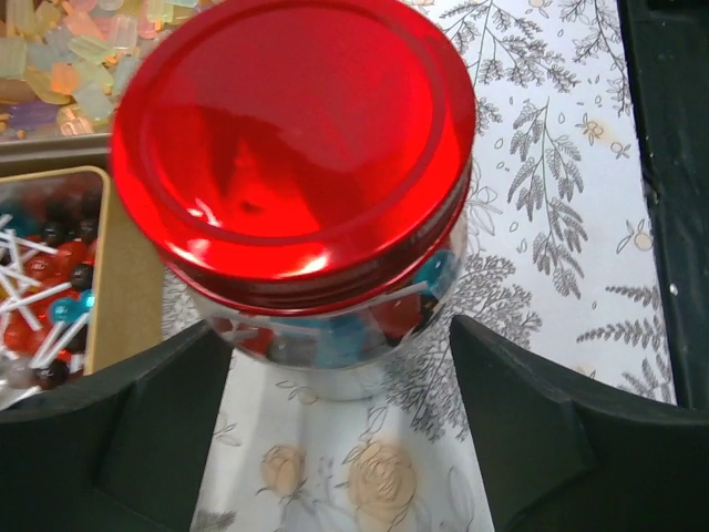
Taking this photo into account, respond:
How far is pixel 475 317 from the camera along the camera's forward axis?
0.190 meters

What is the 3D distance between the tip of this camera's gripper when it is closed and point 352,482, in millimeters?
69

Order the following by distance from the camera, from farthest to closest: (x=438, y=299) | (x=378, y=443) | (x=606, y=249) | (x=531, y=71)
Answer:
1. (x=531, y=71)
2. (x=606, y=249)
3. (x=378, y=443)
4. (x=438, y=299)

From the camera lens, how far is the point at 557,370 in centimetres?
9.3

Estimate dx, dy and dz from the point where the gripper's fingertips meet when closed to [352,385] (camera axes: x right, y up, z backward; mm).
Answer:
(4, -27, -21)

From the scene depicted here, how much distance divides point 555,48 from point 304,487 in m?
0.260

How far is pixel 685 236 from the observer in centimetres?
19.9

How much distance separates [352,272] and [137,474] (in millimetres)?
61

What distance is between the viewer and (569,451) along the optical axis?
0.234ft

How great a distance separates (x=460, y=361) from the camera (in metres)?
0.140

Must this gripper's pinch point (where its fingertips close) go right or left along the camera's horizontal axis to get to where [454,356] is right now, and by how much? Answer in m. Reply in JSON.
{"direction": "right", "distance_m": 0.038}

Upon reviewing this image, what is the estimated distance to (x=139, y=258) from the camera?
187 millimetres

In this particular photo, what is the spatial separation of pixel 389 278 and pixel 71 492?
2.31 inches

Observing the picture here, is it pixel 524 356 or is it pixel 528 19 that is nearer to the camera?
pixel 524 356

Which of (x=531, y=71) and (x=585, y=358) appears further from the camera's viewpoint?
(x=531, y=71)

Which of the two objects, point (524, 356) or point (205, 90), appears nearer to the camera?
point (205, 90)

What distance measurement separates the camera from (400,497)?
0.167 meters

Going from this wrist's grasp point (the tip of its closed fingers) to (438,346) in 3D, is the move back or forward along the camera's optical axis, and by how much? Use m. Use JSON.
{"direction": "forward", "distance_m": 0.038}

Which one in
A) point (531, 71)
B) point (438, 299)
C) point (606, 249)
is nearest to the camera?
point (438, 299)

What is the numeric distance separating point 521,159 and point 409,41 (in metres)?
0.162

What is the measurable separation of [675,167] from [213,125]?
0.766 ft

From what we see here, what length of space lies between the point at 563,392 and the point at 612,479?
2.1cm

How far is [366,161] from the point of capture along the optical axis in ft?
0.226

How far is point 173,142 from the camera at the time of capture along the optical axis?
7.3cm

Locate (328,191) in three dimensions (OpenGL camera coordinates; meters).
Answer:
(-0.003, 0.012, -0.067)

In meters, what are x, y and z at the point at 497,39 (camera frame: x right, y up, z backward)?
(0.088, 0.133, -0.248)

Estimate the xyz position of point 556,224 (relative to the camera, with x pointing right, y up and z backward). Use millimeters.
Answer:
(99, 21, -203)
